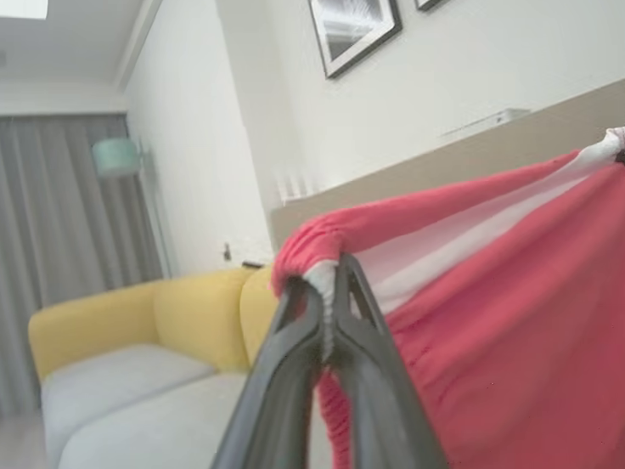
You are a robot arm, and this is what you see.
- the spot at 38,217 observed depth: 3.04 metres
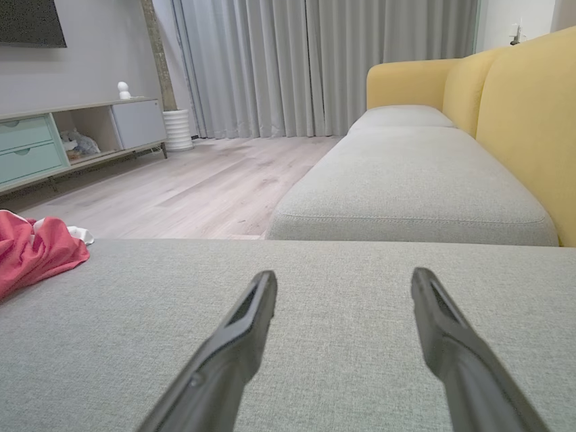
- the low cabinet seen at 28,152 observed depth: 2.10 metres
